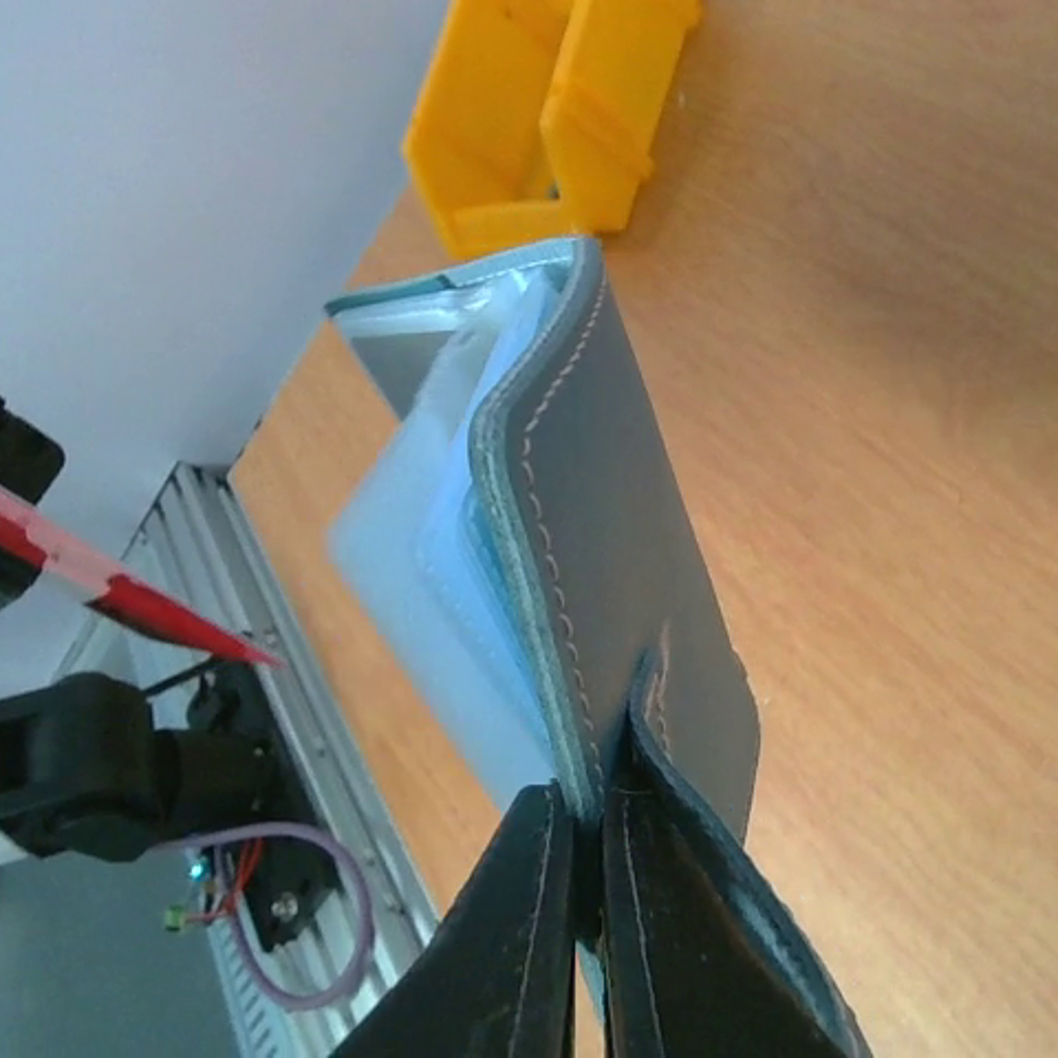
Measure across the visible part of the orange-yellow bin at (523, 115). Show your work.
True span ≈ 13.5 cm
Edge pixels: (408, 128), (655, 128)
Span in pixels = 655 − 408 = 247 px
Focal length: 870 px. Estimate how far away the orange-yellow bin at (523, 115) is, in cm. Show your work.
Depth = focal length × true span / span in pixels = 870 × 13.5 / 247 = 47.6 cm
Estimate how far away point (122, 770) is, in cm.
43.7
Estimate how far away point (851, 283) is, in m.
0.365
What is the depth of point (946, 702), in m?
0.300
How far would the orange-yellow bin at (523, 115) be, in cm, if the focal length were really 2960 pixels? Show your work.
Depth = focal length × true span / span in pixels = 2960 × 13.5 / 247 = 161.8 cm
